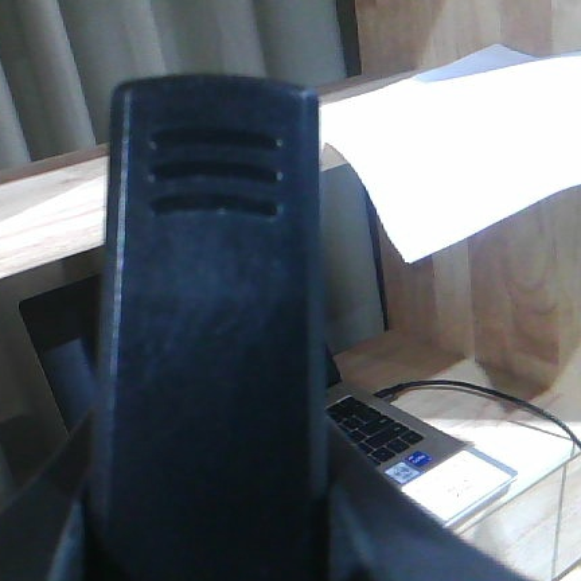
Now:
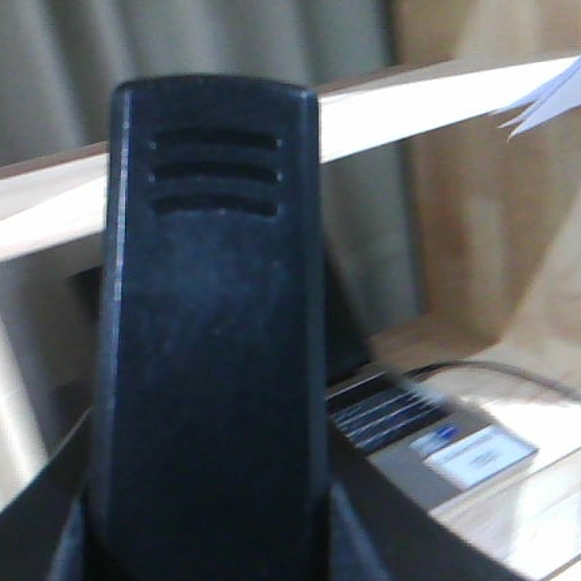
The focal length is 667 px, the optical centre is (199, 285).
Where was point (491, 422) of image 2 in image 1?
[465, 446]
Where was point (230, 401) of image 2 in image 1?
moved
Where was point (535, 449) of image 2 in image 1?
[513, 474]
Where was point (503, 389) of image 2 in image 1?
[473, 410]
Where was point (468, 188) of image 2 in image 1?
hidden
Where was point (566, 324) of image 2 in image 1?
[535, 340]
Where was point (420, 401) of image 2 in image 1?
[393, 423]
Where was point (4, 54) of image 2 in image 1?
out of view
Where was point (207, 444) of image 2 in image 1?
moved
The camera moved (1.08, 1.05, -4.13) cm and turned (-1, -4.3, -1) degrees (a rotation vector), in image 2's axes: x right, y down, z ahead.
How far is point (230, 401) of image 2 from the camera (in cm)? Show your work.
Match in image 1: it moved, so can't triangulate
Depth: about 9.1 cm
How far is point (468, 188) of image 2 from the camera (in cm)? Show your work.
Match in image 1: hidden, so can't triangulate
Depth: about 77.5 cm
